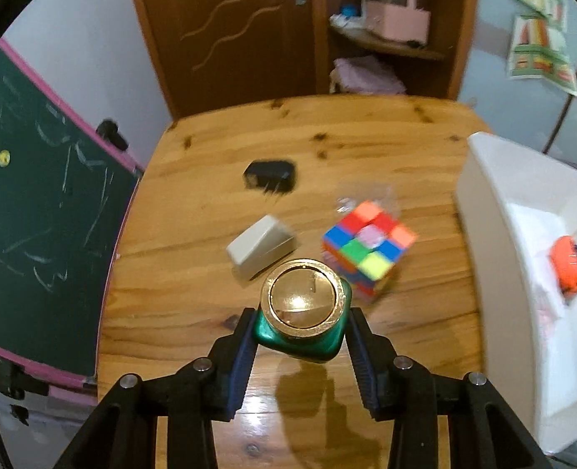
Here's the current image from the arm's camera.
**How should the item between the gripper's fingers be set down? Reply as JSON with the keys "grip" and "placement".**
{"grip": "hold it steady and don't squeeze harder than needed", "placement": "lower it upright onto a clear patch of the surface before opening the fingers"}

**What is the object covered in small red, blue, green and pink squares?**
It is a colourful puzzle cube.

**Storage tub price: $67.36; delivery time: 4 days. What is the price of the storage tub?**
It costs $67.36.

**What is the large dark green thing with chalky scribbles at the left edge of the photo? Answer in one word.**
Chalkboard

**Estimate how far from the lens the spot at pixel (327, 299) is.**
Around 0.099 m

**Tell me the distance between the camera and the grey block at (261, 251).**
Around 0.223 m

